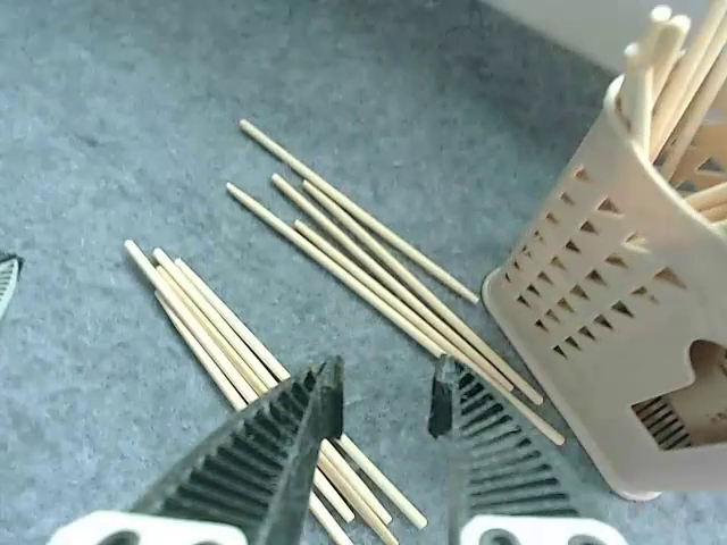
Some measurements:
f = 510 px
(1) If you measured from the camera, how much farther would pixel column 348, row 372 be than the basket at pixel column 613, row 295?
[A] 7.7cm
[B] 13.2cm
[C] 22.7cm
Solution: [A] 7.7cm
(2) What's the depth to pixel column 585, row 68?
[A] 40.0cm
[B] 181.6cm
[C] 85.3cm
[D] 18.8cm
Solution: [A] 40.0cm
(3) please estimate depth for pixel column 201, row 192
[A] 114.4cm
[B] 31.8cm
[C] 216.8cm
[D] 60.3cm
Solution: [B] 31.8cm
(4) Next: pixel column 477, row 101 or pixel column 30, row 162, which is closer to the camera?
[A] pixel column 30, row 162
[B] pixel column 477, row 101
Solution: [A] pixel column 30, row 162
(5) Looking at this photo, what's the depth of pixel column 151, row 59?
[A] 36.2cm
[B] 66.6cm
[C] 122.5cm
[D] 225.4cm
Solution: [A] 36.2cm
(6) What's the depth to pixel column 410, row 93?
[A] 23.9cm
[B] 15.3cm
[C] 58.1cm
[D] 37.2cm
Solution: [D] 37.2cm
